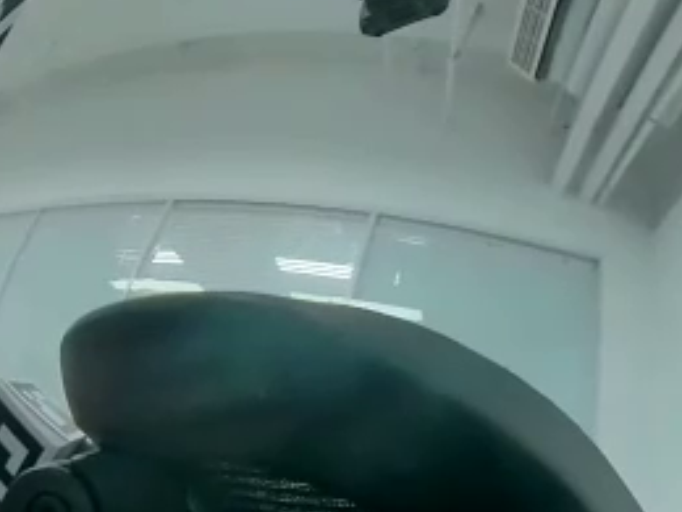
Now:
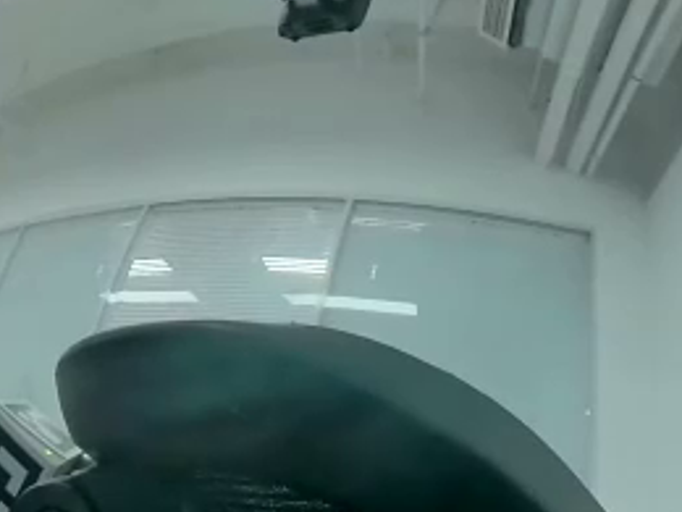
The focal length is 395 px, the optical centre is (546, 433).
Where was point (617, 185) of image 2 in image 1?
[626, 216]
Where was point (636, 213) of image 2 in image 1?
[642, 246]
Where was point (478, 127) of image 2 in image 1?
[498, 150]
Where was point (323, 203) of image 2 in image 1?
[341, 214]
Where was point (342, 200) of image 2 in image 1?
[359, 212]
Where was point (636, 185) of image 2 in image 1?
[643, 218]
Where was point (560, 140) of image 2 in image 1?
[575, 170]
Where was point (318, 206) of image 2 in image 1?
[336, 216]
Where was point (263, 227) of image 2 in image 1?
[280, 230]
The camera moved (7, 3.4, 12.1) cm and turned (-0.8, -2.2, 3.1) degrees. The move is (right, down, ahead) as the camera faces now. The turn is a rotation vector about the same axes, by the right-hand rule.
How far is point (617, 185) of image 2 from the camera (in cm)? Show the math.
Same point in image 1: (626, 216)
Lens distortion: too large to triangulate
Estimated depth: about 174.9 cm
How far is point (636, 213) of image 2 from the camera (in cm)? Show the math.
Same point in image 1: (642, 246)
Lens distortion: too large to triangulate
Estimated depth: about 173.7 cm
